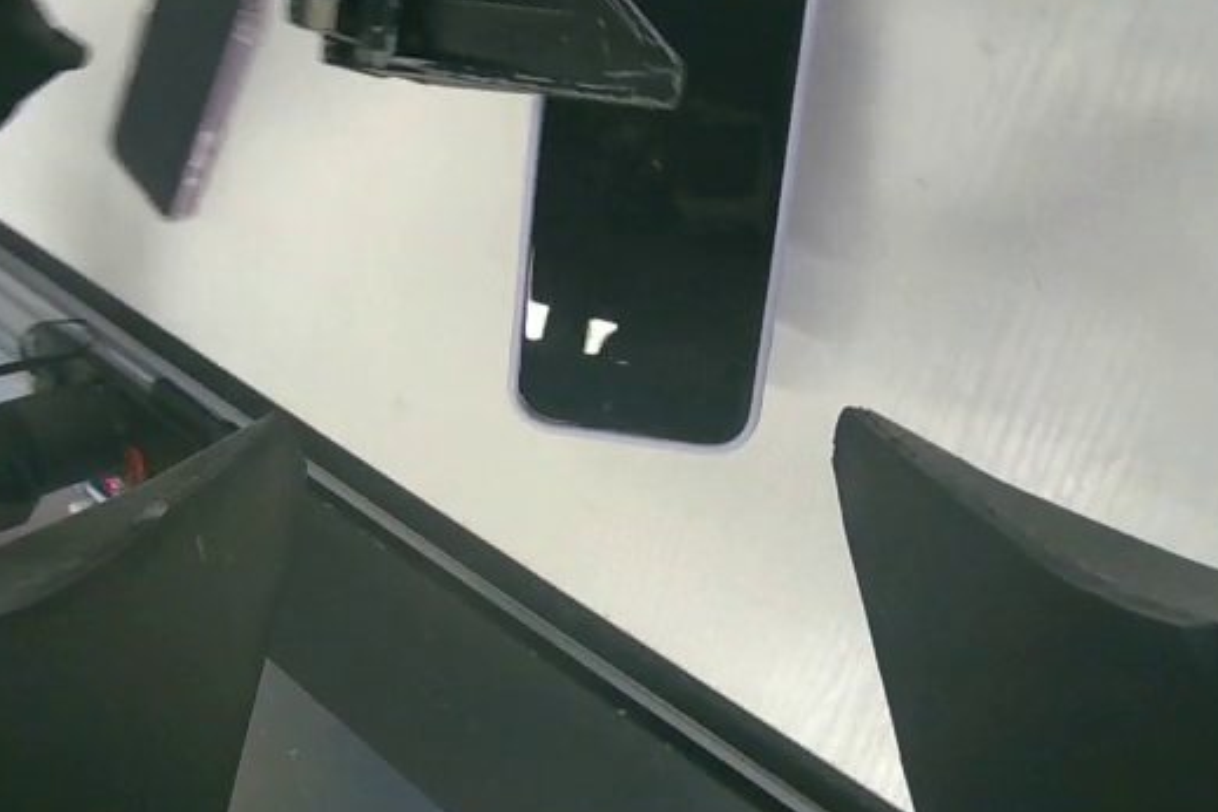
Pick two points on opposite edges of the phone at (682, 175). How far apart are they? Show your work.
Actual size ≈ 7.1 cm
Edges: (533, 156), (786, 189)
Apparent size = √((786 − 533)² + (189 − 156)²) = 255 px
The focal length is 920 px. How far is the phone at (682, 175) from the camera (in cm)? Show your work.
Depth = focal length × actual size / apparent size = 920 × 7.1 / 255 = 25.6 cm
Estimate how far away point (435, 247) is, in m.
0.405
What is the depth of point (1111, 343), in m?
0.256
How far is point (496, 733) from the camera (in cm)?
44.1
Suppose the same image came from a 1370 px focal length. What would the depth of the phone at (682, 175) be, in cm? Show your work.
Depth = focal length × actual size / apparent size = 1370 × 7.1 / 255 = 38.1 cm
